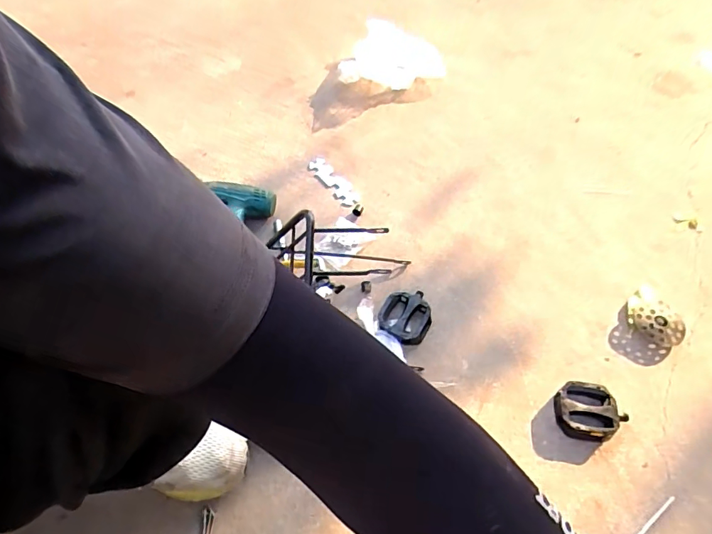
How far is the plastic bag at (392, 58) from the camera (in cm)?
96.8
